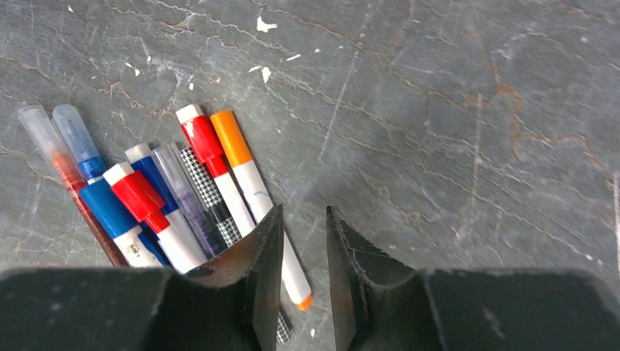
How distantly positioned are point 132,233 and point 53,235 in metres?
0.068

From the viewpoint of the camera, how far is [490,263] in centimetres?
18.6

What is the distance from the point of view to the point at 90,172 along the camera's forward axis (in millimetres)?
176

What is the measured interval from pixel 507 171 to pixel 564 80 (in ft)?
0.180

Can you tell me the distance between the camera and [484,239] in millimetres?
183

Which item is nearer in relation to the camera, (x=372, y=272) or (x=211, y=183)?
(x=372, y=272)

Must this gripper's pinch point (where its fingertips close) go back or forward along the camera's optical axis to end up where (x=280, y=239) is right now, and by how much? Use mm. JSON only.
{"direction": "back", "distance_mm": 28}

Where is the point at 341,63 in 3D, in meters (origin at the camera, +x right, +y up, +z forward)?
(0.018, 0.061, 0.169)

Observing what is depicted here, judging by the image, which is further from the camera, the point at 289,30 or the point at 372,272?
the point at 289,30

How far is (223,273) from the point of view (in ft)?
0.234

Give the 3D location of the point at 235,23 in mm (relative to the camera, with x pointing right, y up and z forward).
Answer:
(-39, 82, 168)

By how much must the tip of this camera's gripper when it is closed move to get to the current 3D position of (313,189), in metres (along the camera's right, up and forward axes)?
(0.004, 0.010, 0.033)

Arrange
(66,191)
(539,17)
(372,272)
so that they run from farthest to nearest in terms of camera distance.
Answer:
(66,191), (539,17), (372,272)

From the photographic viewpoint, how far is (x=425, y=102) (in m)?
0.171

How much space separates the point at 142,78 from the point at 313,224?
127mm

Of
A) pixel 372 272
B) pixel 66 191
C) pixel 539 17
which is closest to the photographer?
pixel 372 272

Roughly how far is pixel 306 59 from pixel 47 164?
159 mm

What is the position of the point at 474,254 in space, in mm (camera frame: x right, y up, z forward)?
(98, -46, 185)

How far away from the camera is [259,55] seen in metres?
0.170

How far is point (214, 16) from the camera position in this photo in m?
0.168

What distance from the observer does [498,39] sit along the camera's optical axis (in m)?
0.164

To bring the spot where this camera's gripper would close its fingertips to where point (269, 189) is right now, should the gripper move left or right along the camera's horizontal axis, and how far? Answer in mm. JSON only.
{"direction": "left", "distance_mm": 21}

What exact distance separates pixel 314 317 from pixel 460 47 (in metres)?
0.177

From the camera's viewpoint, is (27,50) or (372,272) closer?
(372,272)

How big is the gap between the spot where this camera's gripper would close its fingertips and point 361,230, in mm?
51

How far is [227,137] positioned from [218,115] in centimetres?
1.2

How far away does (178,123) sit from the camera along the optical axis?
7.03 inches
